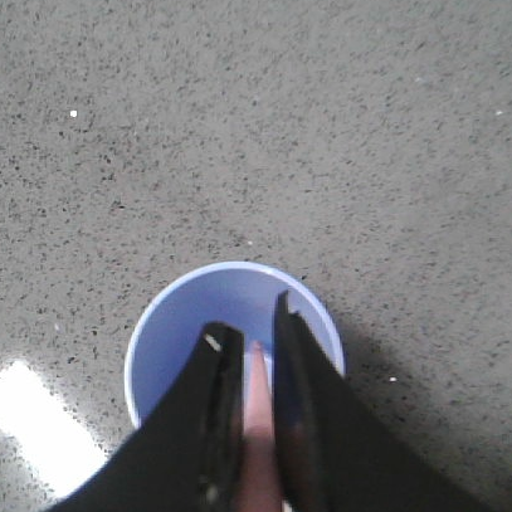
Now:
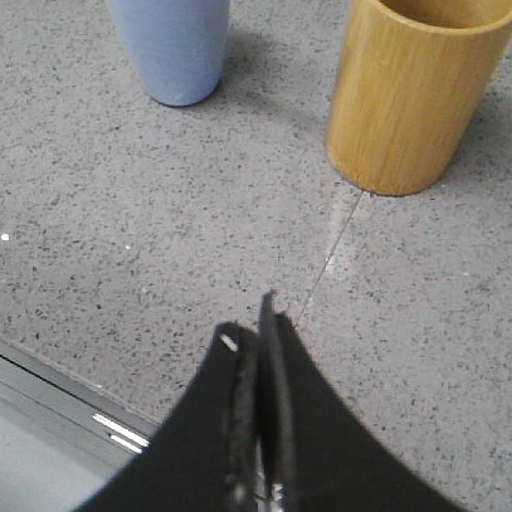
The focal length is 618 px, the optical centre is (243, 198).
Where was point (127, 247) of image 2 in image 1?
out of view
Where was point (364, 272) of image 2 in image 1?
out of view
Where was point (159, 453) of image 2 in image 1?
on the gripper
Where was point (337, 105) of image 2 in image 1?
out of view
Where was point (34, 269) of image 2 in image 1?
out of view
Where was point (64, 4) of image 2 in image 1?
[133, 218]
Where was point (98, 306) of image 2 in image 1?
out of view
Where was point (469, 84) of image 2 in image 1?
out of view
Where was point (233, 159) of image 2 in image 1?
out of view
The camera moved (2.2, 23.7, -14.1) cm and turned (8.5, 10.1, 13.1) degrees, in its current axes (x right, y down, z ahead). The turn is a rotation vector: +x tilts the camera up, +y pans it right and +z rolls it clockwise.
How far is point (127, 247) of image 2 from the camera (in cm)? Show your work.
In image 1: out of view, so can't triangulate
Estimated depth ≈ 36.5 cm
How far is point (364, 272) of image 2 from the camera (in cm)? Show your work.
In image 1: out of view, so can't triangulate
Estimated depth ≈ 35.5 cm
